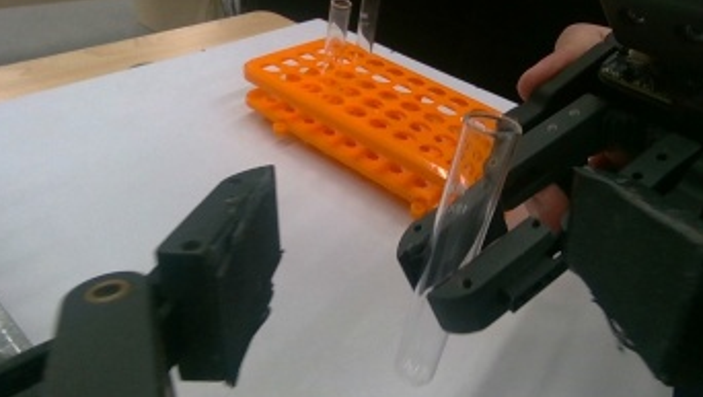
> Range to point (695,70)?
13 centimetres.
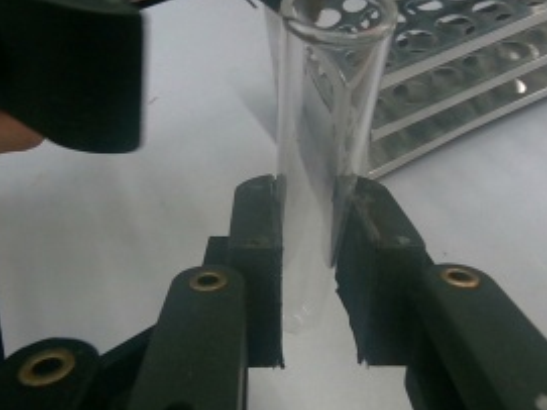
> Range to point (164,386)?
5 centimetres.
